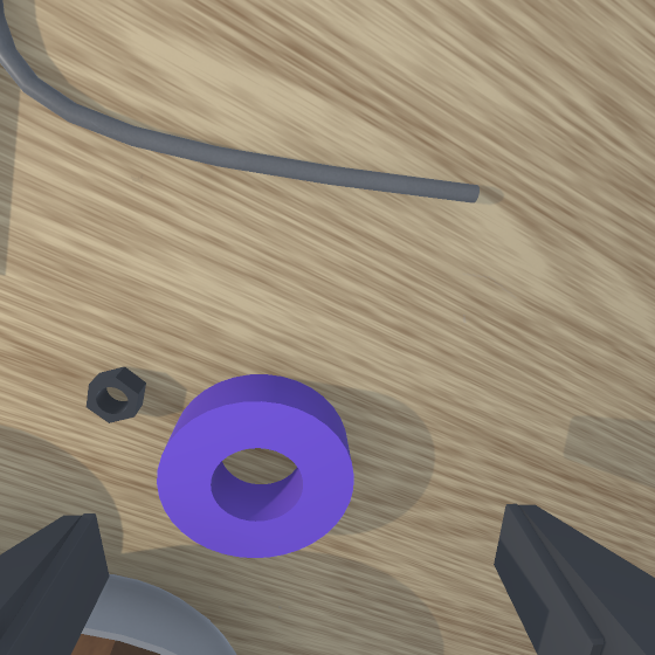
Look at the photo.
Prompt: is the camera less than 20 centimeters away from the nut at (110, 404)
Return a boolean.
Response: True

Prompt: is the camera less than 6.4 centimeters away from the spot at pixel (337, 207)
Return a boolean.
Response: False

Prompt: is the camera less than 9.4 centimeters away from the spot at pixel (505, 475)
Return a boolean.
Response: False

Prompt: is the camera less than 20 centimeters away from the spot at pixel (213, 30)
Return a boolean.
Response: True

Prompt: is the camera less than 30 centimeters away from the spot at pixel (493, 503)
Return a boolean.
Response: True

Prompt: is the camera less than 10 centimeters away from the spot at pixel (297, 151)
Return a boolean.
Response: False

